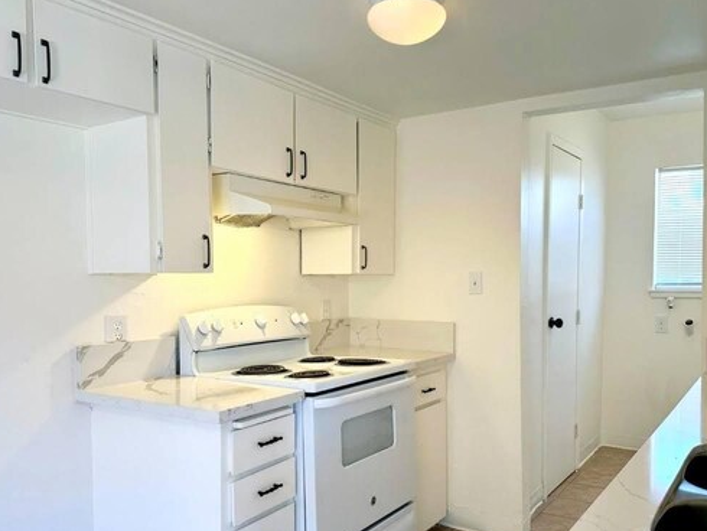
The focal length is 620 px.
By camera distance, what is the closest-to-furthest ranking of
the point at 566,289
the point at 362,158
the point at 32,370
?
the point at 32,370 < the point at 362,158 < the point at 566,289

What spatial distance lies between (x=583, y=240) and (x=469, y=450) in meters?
1.76

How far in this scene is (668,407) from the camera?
171 inches

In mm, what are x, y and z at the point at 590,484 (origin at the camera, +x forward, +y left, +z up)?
(3871, -1496, -1379)

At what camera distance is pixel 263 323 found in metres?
2.79

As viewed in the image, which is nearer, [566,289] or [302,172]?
[302,172]

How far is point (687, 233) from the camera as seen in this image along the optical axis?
4336 mm

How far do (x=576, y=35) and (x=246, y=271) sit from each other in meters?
1.67

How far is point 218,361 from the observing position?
2.59 m

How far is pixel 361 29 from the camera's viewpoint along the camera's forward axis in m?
2.16

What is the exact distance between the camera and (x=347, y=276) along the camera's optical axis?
360cm

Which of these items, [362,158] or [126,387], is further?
[362,158]

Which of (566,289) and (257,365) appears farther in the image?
(566,289)

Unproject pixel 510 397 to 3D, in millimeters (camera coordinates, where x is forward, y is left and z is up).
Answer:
(3052, -773, -653)

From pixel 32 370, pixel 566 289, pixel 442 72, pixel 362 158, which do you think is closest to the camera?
pixel 32 370

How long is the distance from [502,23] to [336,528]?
1857 mm

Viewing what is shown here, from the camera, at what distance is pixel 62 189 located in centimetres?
221

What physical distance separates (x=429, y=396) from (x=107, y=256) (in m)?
1.64

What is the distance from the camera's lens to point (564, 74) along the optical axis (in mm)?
2656

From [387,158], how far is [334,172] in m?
0.50

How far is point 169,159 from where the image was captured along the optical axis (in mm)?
2157

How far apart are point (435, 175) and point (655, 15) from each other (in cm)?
139

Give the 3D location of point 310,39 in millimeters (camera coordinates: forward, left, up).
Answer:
(2259, 151, 800)
